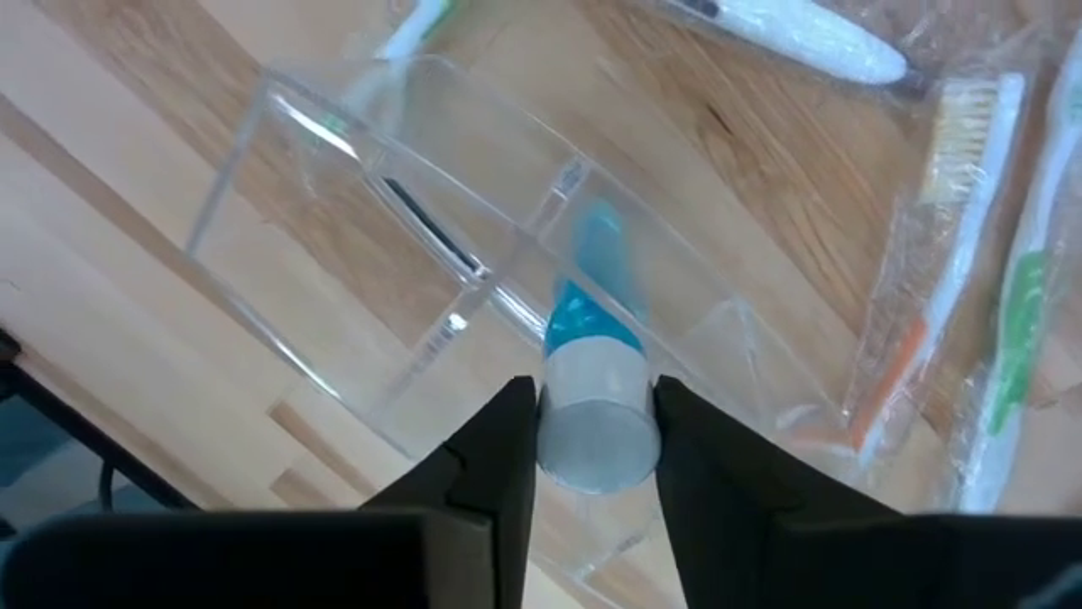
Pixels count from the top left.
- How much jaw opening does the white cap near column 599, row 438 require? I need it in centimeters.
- Roughly 1.9 cm.
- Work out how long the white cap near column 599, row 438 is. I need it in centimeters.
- Roughly 2.8 cm.
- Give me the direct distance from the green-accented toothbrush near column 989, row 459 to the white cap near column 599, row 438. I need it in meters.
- Roughly 0.174 m.
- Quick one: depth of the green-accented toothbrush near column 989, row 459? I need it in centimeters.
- Roughly 18.5 cm.
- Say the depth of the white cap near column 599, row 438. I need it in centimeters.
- Roughly 9.1 cm.
